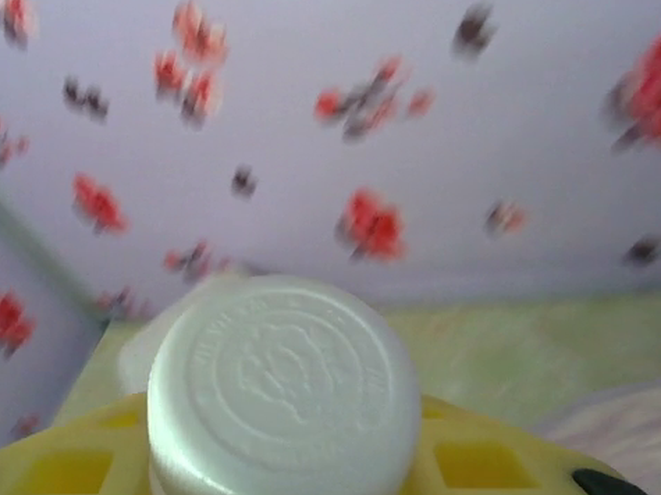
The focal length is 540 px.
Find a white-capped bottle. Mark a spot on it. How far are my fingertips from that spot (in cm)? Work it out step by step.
Where the fingertips would meet: at (268, 417), depth: about 9.3 cm
White-capped bottle: at (284, 406), depth: about 6.2 cm
Ahead = object depth - fingertip depth = 6.2 - 9.3 = -3.1 cm
Right of the fingertips: about 0.1 cm
Down from the fingertips: about -1.3 cm
Straight-line distance = sqrt(ahead^2 + right^2 + down^2) = sqrt((-3.1)^2 + 0.1^2 + (-1.3)^2) = 3.4 cm
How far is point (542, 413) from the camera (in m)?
0.534
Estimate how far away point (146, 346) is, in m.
0.756
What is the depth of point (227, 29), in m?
0.571
